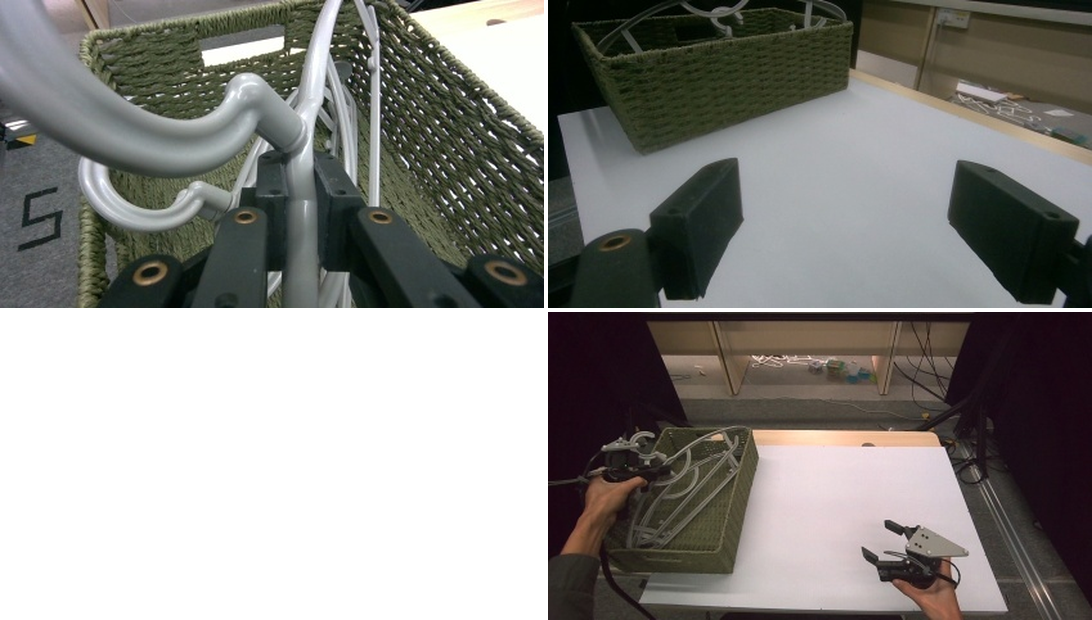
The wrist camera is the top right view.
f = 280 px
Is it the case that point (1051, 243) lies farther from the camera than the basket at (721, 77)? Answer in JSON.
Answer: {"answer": false}
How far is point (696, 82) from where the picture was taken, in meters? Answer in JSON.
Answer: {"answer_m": 0.356}
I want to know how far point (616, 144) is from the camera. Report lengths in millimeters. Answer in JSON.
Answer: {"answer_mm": 369}
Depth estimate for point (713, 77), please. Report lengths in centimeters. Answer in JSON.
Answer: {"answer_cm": 36.7}
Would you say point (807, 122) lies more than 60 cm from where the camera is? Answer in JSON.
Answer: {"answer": false}
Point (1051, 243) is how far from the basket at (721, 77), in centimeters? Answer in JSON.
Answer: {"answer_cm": 38.1}
